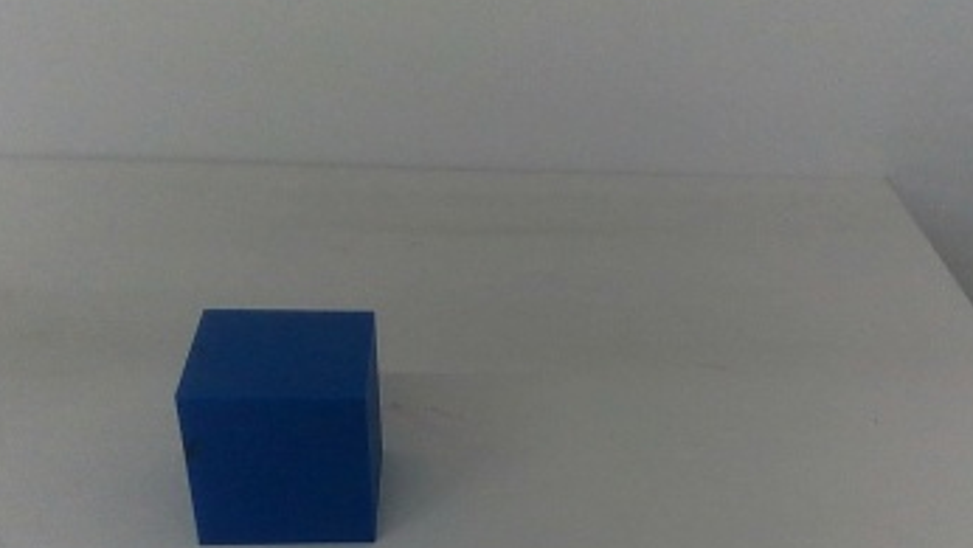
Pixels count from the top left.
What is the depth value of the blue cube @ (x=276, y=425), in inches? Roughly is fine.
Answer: 14 inches
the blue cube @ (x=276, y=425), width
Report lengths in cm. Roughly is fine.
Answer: 5 centimetres
